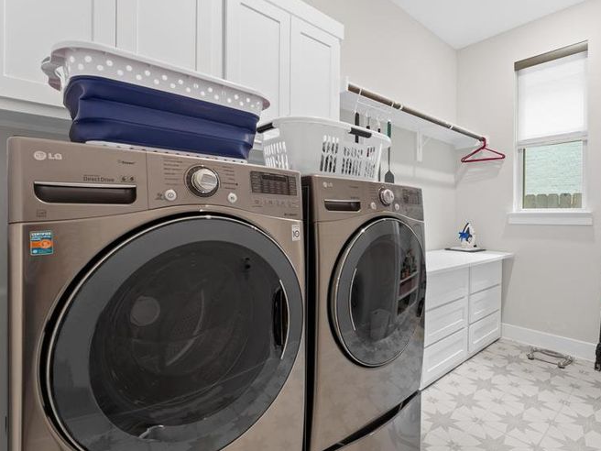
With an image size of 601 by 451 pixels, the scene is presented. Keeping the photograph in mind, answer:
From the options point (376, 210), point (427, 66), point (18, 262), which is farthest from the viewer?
point (427, 66)

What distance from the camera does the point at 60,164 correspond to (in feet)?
2.28

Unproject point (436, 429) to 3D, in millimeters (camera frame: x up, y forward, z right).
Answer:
(-1072, 1767, 725)

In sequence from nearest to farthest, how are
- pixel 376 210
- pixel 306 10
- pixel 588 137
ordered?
pixel 376 210 < pixel 306 10 < pixel 588 137

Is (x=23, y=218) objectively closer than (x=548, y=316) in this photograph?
Yes

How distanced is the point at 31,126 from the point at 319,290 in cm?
112

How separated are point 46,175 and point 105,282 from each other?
0.22 metres

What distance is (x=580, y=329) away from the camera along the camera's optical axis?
250cm

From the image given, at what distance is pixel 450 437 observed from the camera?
1.69 m

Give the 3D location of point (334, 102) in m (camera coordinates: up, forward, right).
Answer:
(0.66, 1.81, 0.19)

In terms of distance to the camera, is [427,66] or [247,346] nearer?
[247,346]

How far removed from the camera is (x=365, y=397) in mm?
1212

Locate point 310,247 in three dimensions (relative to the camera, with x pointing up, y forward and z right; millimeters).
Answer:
(-68, 1072, 36)

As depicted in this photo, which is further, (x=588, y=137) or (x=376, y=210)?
(x=588, y=137)

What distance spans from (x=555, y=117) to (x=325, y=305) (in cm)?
294

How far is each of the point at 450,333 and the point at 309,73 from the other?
1893 millimetres

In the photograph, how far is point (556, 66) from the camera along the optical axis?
268 cm

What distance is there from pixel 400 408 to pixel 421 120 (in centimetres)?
201

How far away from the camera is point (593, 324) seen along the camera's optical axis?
2440 mm

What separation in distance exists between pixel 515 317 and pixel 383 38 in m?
2.62

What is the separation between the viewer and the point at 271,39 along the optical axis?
1.55 meters

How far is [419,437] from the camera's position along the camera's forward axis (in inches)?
58.4

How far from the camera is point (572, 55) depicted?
2.59 meters
